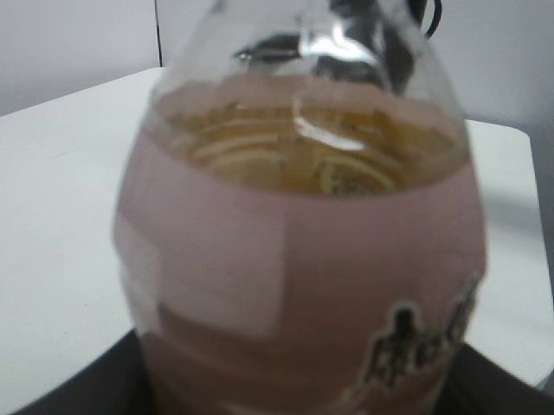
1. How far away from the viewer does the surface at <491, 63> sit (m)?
0.413 metres
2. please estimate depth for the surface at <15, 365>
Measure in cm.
18.9 centimetres
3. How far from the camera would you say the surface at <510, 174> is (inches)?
14.1 inches
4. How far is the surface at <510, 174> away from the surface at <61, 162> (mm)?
364 millimetres
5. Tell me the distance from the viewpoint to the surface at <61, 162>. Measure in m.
0.333 metres
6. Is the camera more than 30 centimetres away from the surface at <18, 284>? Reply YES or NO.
NO
